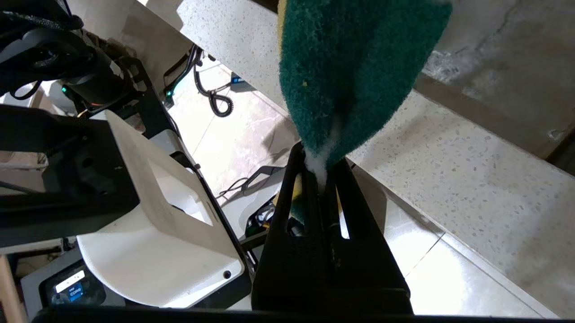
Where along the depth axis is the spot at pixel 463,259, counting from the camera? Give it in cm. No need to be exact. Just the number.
102
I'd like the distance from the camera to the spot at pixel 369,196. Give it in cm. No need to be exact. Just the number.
123
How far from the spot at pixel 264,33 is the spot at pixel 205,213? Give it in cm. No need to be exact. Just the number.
28
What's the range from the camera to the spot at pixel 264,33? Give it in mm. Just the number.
412
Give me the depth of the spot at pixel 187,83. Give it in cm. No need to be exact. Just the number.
183
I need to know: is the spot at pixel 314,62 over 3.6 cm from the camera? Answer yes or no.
yes
